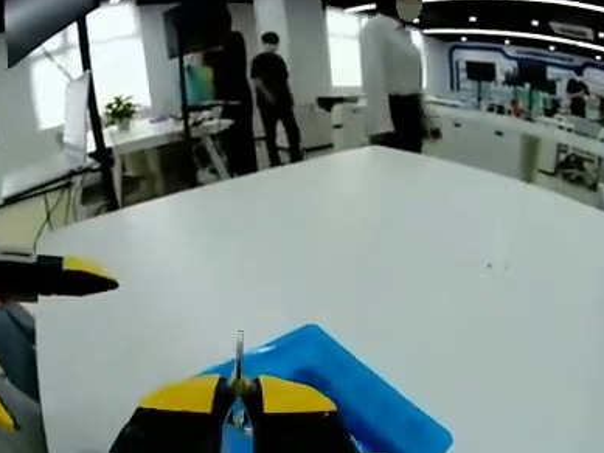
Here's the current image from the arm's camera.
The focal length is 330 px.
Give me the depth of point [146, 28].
343.4 cm
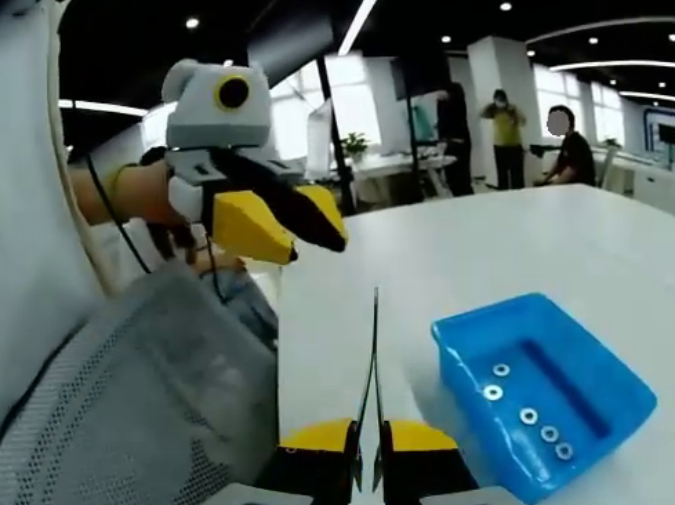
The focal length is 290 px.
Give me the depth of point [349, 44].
339.9 cm
